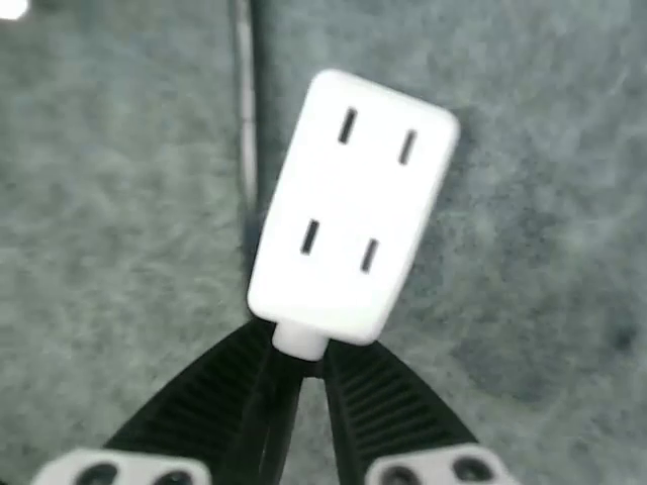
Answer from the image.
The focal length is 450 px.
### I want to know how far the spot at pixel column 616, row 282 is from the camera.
12.6 cm

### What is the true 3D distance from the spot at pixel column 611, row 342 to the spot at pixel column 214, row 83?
13.0 cm

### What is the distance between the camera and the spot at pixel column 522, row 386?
14.1 cm

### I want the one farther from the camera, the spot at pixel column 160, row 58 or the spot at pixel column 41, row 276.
The spot at pixel column 41, row 276

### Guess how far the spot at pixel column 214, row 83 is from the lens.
10.0 cm

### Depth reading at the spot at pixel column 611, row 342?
13.4 cm

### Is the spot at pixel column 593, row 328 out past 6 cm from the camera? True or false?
True

